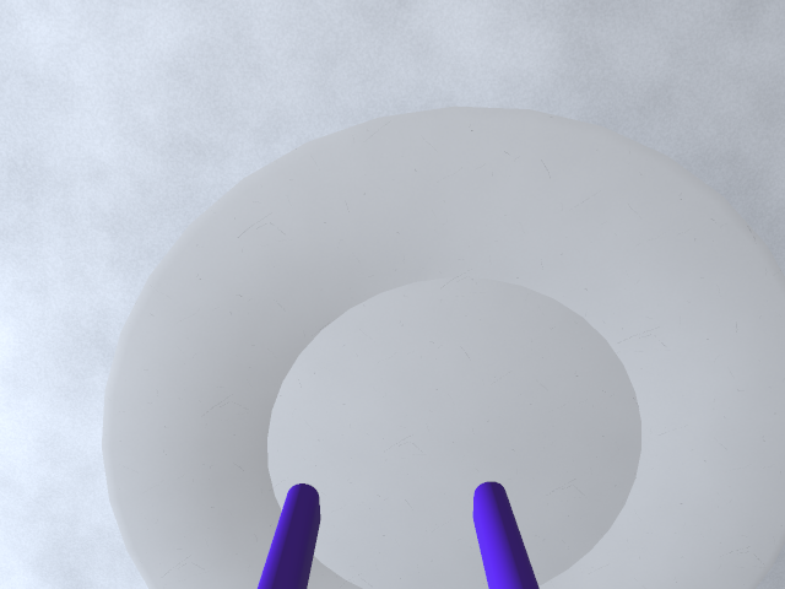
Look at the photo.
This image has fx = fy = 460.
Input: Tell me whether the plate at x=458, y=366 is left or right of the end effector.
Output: right
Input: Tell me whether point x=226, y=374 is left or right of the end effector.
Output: left
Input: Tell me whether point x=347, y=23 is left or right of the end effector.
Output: left
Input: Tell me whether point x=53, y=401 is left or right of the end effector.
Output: left
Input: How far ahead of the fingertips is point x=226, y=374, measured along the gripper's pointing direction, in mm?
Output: around 41 mm
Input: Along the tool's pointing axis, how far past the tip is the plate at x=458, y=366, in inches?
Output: around 1.9 in
